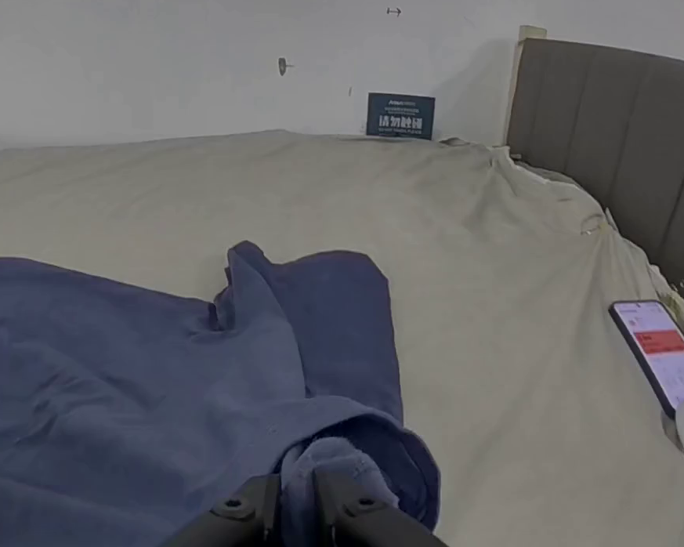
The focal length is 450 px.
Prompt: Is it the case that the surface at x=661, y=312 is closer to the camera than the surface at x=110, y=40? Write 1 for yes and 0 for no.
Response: 1

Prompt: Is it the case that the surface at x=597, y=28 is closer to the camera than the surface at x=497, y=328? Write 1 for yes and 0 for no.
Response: 0

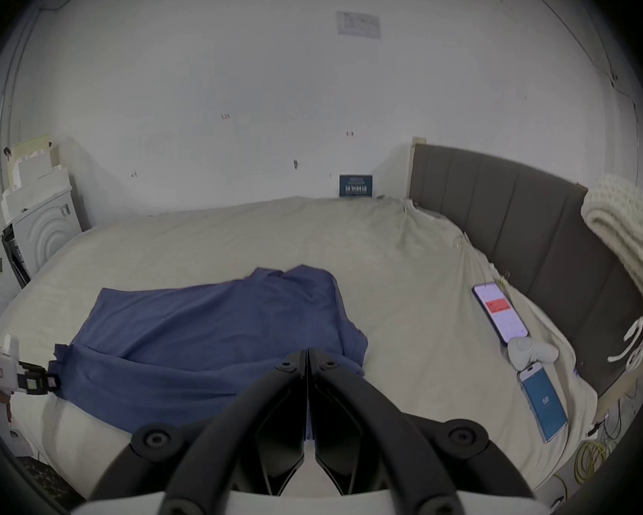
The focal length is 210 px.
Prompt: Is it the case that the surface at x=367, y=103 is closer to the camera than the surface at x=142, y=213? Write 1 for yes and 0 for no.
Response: 1

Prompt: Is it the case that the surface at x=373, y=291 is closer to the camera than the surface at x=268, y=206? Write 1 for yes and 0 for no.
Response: 1

